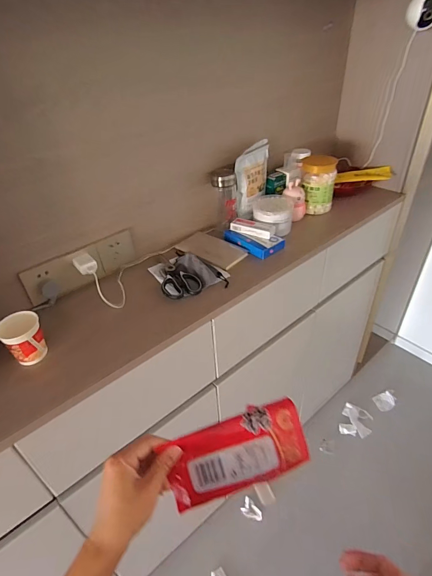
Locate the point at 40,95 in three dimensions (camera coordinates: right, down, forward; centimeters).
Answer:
(-32.5, -35.6, 60.1)

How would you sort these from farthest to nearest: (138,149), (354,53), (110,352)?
(354,53) → (138,149) → (110,352)

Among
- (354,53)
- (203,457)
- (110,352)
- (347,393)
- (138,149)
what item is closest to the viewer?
(203,457)

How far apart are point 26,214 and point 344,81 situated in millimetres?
987

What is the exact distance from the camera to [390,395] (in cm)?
155.4

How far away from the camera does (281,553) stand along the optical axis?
3.872 ft

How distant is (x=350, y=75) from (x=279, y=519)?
1.482 metres

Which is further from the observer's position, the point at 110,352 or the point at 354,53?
the point at 354,53

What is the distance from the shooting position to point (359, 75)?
3.255 feet

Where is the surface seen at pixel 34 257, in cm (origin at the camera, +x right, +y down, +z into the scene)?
(-38.1, -6.5, 68.7)

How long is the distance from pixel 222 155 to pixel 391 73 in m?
0.516

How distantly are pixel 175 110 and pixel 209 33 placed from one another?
0.568ft

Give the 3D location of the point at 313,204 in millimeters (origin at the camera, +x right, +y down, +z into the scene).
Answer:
(275, -239, 962)

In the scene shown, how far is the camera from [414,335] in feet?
5.530

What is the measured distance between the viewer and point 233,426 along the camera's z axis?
15.42 inches

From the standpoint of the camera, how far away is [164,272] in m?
0.783

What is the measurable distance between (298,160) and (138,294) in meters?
0.607

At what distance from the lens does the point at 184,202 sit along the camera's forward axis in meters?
0.865

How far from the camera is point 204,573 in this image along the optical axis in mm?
1151

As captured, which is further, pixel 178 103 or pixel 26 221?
pixel 178 103

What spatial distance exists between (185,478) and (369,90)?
1.108 meters

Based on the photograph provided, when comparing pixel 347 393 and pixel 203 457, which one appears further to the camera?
pixel 347 393

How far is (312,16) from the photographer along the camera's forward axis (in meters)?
0.873
